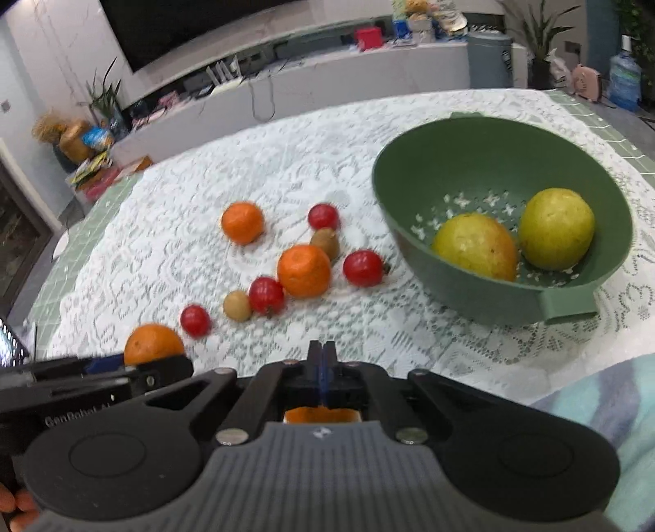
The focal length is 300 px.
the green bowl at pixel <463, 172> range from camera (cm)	26.3
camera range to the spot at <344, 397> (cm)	8.8
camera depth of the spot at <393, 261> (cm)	25.8
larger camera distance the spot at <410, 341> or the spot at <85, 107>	spot at <85, 107>
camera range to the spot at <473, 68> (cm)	119.1
